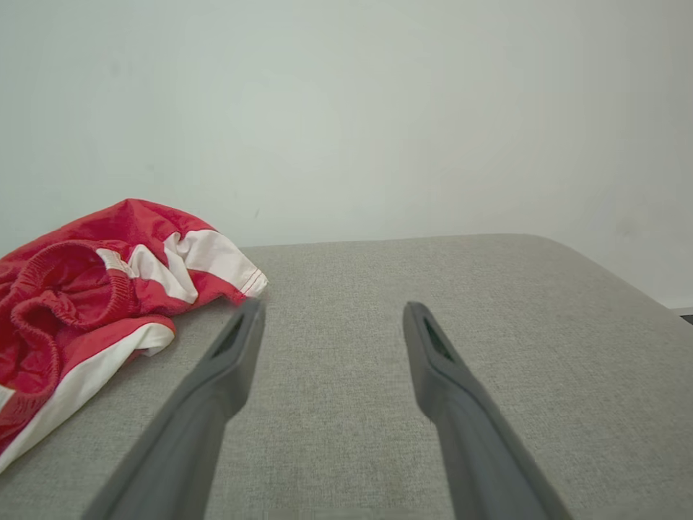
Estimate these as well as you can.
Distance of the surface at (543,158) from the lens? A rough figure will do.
~62 centimeters
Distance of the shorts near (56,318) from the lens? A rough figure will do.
~23 centimeters
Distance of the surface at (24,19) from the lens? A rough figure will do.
~48 centimeters
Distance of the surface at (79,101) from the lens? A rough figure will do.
~53 centimeters
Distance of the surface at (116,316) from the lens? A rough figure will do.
~24 centimeters
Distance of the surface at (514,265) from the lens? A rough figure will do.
~40 centimeters
